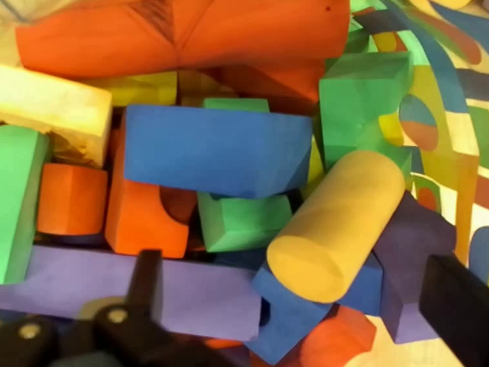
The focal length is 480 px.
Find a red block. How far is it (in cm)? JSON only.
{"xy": [186, 32], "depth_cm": 21.8}
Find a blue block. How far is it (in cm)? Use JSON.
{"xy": [216, 149], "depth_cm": 21.8}
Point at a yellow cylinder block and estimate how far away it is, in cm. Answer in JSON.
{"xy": [340, 224], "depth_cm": 21.3}
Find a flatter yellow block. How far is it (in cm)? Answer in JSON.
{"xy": [144, 90], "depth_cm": 26.0}
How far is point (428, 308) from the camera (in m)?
0.155
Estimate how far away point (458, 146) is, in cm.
24.2
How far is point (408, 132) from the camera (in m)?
0.284
